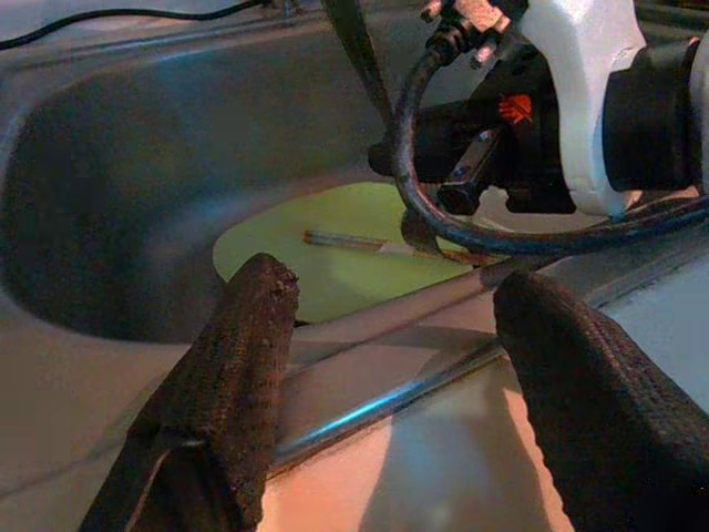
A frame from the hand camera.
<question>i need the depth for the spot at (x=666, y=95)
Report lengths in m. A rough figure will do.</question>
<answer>0.13 m.</answer>
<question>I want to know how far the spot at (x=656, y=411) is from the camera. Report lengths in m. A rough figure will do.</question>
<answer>0.06 m.</answer>
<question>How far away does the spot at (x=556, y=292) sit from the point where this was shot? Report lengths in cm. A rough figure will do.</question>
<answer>9 cm.</answer>
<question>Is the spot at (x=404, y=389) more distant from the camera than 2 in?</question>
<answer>Yes.</answer>
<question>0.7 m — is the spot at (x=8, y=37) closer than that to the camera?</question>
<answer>Yes.</answer>
